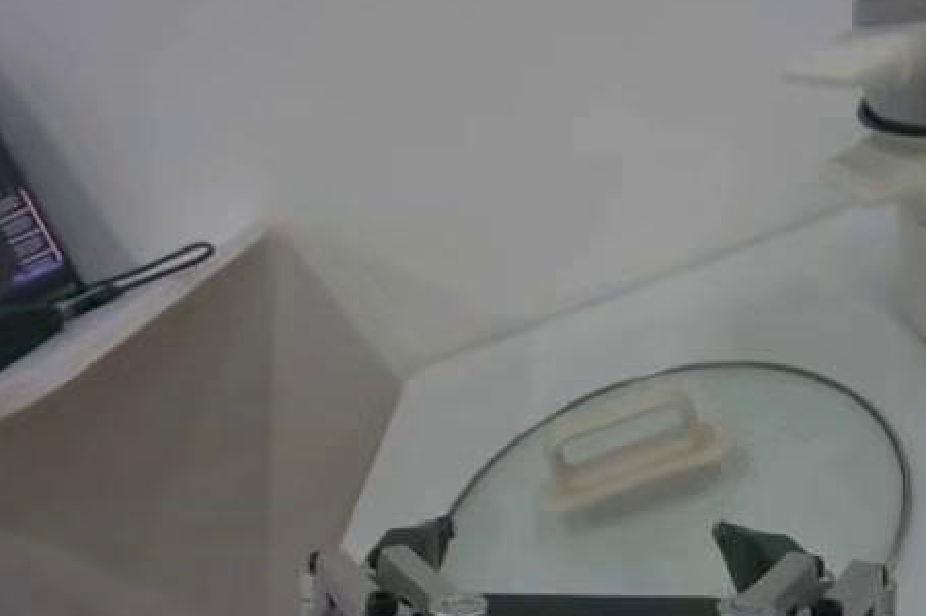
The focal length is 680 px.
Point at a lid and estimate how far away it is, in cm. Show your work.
Pixel: (750, 446)
Edges: (475, 480), (908, 480)
Apparent span = 908 − 475 = 433 px
Actual span ≈ 27.5 cm
Depth = focal length × actual span ÷ apparent span = 680 × 27.5 ÷ 433 = 43.2 cm
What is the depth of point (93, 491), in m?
0.77
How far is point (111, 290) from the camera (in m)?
0.52
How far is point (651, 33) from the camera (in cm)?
58.2
